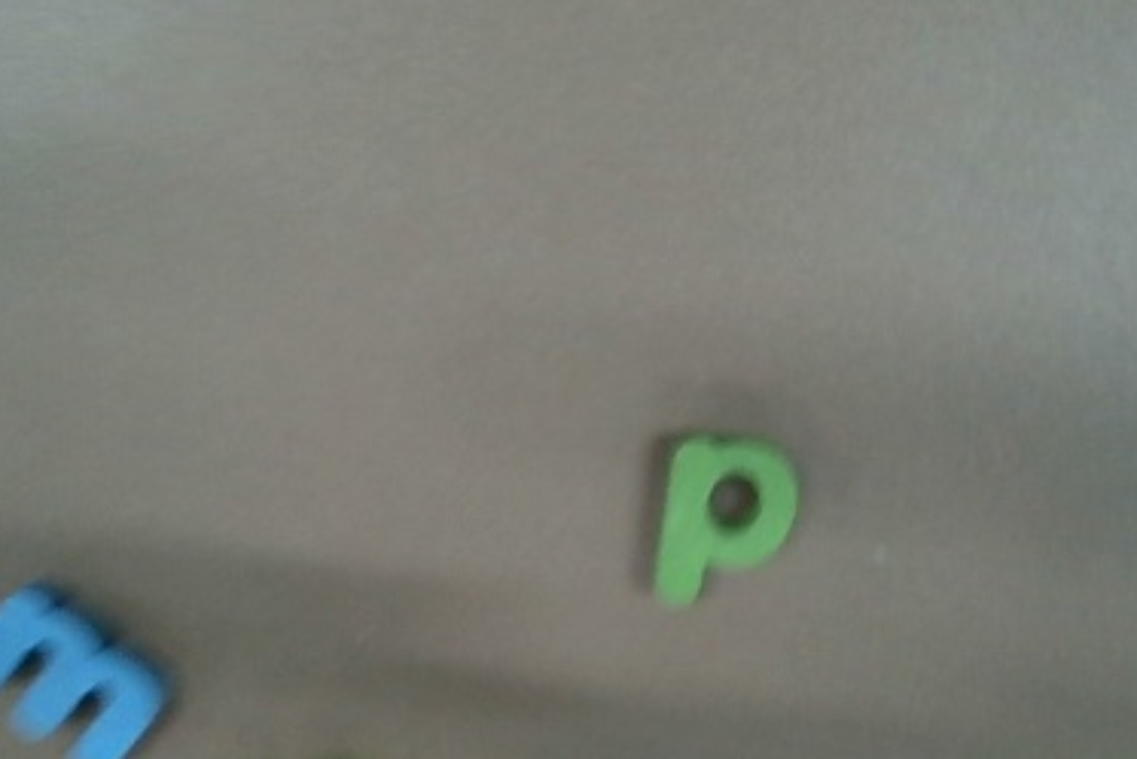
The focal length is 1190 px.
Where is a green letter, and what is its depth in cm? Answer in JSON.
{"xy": [705, 538], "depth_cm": 22.4}
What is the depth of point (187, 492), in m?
0.23
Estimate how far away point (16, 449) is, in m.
0.23
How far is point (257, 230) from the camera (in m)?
0.22
